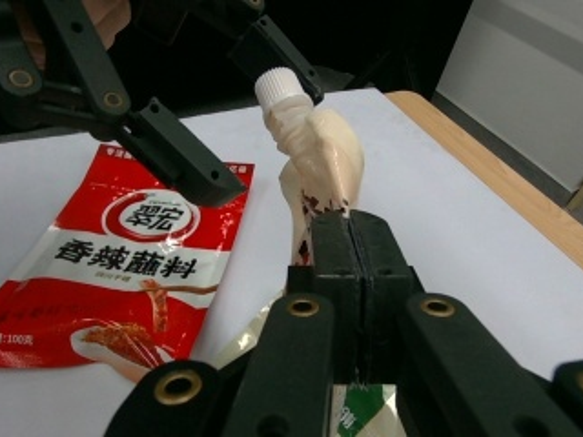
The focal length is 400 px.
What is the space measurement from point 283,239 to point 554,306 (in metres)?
0.25

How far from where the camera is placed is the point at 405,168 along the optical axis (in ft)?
1.48

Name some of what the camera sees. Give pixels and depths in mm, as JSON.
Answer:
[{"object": "cap", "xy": [276, 88], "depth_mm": 124}]

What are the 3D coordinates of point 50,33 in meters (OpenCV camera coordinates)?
(-0.074, -0.057, 0.125)

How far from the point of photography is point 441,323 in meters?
0.06

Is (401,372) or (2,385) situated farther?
(2,385)

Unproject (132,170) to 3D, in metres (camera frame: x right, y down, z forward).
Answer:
(-0.155, -0.047, 0.395)

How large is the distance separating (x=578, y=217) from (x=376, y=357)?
1.60 meters

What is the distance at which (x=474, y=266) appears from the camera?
356mm

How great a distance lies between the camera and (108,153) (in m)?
0.41

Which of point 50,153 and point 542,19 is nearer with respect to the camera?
point 50,153

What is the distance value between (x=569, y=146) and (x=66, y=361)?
1.53 m

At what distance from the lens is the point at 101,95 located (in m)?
0.12

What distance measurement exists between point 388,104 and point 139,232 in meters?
0.37

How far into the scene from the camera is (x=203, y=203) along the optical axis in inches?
5.54

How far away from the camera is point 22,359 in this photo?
25.8cm

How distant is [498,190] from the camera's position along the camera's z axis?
46.5 cm

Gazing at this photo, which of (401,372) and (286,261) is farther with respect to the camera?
(286,261)
